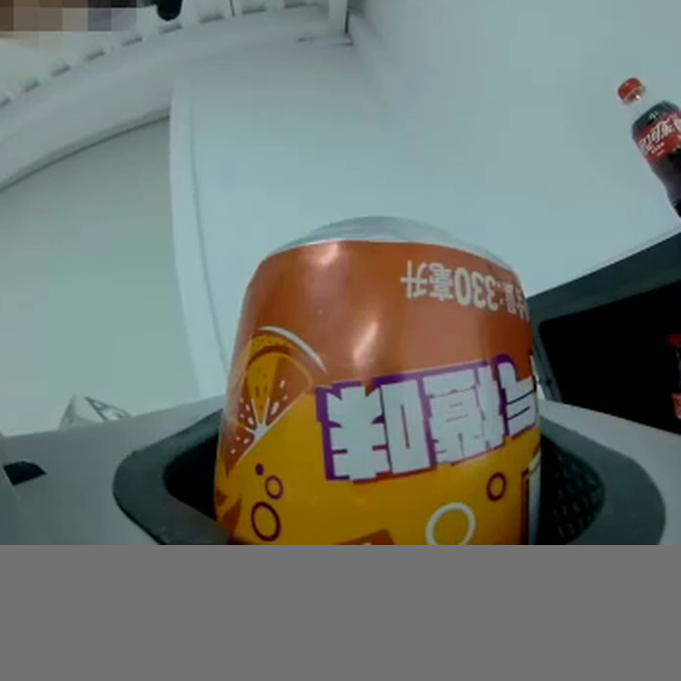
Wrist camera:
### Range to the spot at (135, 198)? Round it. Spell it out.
One hundred twenty-one centimetres

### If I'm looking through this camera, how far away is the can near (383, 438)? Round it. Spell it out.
Six centimetres

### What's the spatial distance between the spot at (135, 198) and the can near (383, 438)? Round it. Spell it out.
One hundred fifty-five centimetres

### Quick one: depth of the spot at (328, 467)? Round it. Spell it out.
Six centimetres

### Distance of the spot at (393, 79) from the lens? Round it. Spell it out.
One hundred nineteen centimetres

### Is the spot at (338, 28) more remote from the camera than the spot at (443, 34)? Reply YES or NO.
YES

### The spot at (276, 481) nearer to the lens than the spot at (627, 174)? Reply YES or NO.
YES

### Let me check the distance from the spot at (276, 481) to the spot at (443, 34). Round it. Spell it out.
One hundred twenty-four centimetres

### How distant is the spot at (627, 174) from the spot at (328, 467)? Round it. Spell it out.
Seventy-three centimetres

